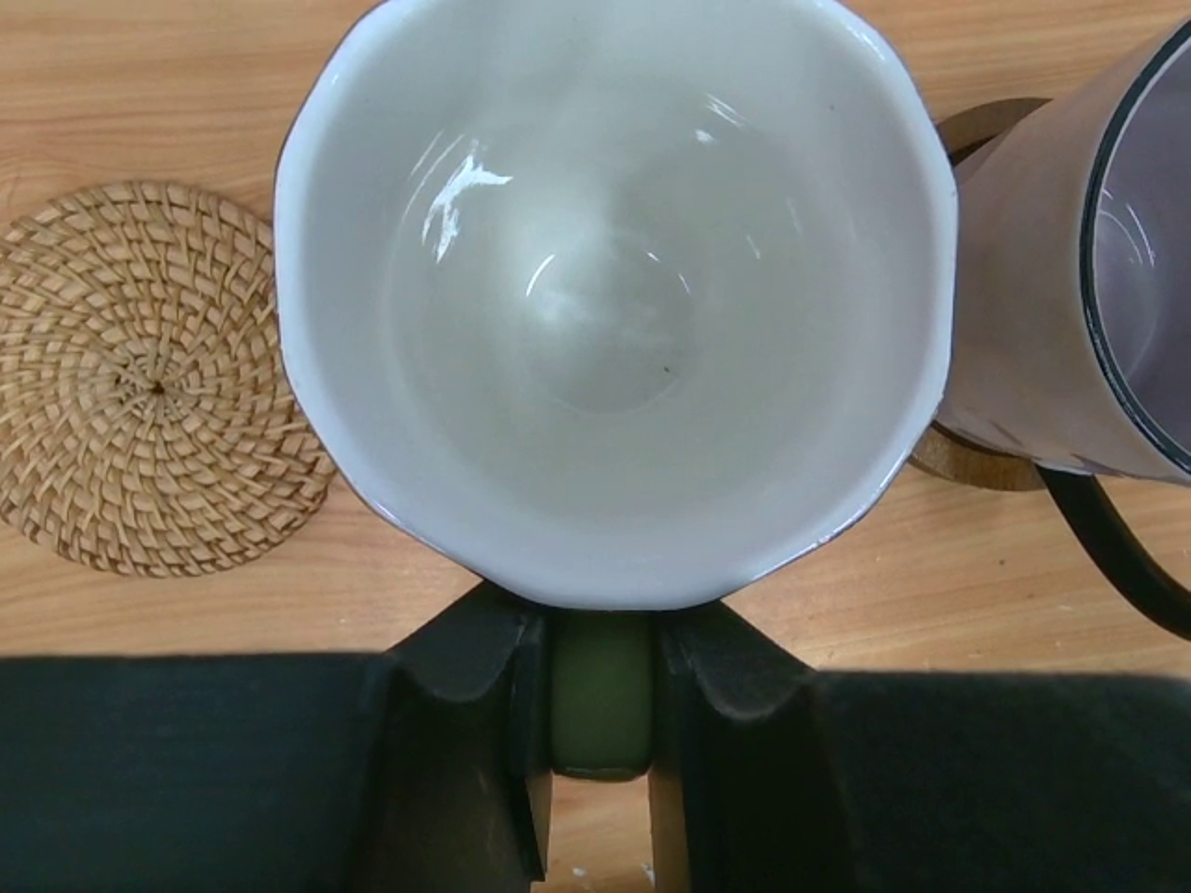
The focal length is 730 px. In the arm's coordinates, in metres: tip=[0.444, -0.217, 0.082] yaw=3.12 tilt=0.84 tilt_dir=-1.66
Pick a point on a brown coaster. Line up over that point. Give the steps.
Brown coaster: pixel (162, 454)
Where the gripper would land: (603, 543)
Gap right in the image ≈ -0.117 m
Gap up in the image ≈ 0.014 m
Image right, in the arm's axes = (cos(yaw), sin(yaw)) = (cos(3.12), sin(3.12)) = (-1.000, 0.022)
Image up, in the arm's axes = (-sin(yaw), cos(yaw)) = (-0.022, -1.000)
Move = gap right × image right + gap up × image up = -0.117 × (-1.000, 0.022) + 0.014 × (-0.022, -1.000) = (0.117, -0.017) m
New position = tip + move = (0.444, -0.217) + (0.117, -0.017) = (0.561, -0.234) m
Length of the move = √(0.117² + (-0.017)²) = 0.118 m
Lined up to begin with (within 0.02 m)? 0.118 ≥ 0.02, so no
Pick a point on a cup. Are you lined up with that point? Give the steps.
Cup: pixel (618, 252)
Where the gripper would land: (603, 543)
Gap right in the image ≈ 0.000 m
Gap up in the image ≈ 0.053 m
Image right, in the arm's axes = (cos(yaw), sin(yaw)) = (cos(3.12), sin(3.12)) = (-1.000, 0.022)
Image up, in the arm's axes = (-sin(yaw), cos(yaw)) = (-0.022, -1.000)
Move = gap right × image right + gap up × image up = 0.000 × (-1.000, 0.022) + 0.053 × (-0.022, -1.000) = (-0.001, -0.053) m
New position = tip + move = (0.444, -0.217) + (-0.001, -0.053) = (0.443, -0.270) m
Length of the move = √((-0.001)² + (-0.053)²) = 0.053 m
Lined up (within 0.02 m)? 0.053 ≥ 0.02, so no
